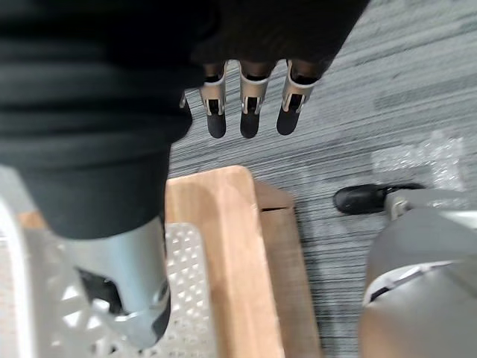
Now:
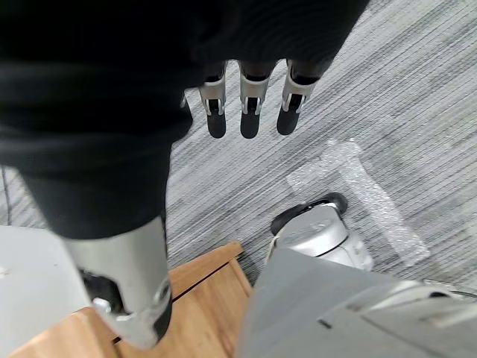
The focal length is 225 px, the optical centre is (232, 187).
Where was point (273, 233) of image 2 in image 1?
[335, 201]
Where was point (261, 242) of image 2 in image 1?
[316, 206]
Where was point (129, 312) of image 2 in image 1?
on the gripper
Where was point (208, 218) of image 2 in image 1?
[270, 164]
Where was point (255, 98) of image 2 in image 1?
on the gripper
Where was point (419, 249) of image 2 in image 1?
hidden
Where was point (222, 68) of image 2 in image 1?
on the gripper
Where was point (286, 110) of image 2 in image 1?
on the gripper
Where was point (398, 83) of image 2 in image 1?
out of view
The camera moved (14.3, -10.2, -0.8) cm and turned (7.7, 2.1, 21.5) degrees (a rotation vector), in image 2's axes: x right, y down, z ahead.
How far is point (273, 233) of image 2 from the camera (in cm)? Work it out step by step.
In image 1: (335, 201)
Lens distortion: small
Without the rotation = (335, 201) rotated by (-7.7, -2.1, -21.5) degrees = (329, 193)
Disparity in x = 329 − 273 = 56 px
Pixels from centre = 329 − 232 = 97 px
Depth = (focal length × move right − pixels from centre × move ahead) ÷ disparity = (225 × 14.3 − 97 × (-0.8)) ÷ 56 = (3217.5 − (-77.6)) ÷ 56 = 3295.1 ÷ 56 = 58.8 cm
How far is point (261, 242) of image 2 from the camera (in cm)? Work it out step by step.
In image 1: (316, 206)
Lens distortion: small
Without the rotation = (316, 206) rotated by (-7.7, -2.1, -21.5) degrees = (314, 205)
Disparity in x = 314 − 261 = 53 px
Pixels from centre = 314 − 232 = 82 px
Depth = (focal length × move right − pixels from centre × move ahead) ÷ disparity = (225 × 14.3 − 82 × (-0.8)) ÷ 53 = (3217.5 − (-65.6)) ÷ 53 = 3283.1 ÷ 53 = 61.9 cm
